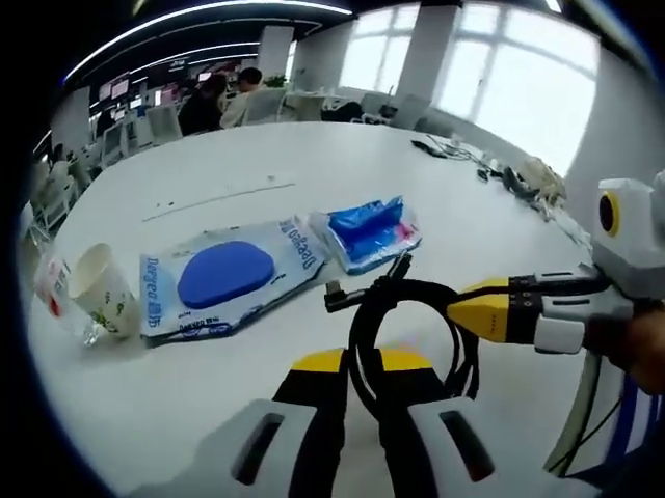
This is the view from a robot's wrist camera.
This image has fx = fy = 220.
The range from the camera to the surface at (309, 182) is 38.8 cm.
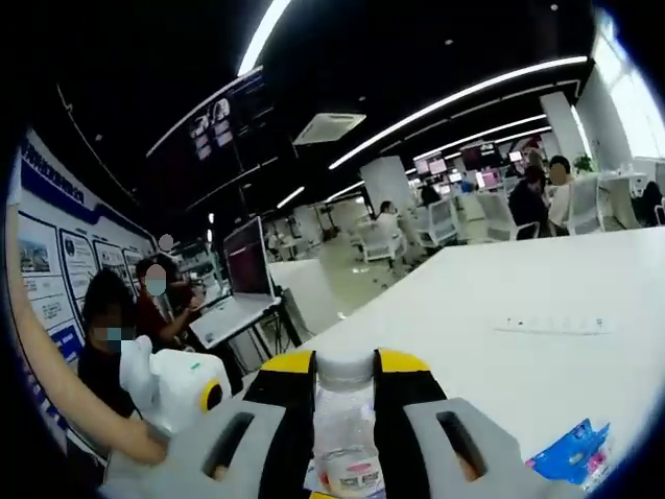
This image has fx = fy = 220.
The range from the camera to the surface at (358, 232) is 312.6 cm.
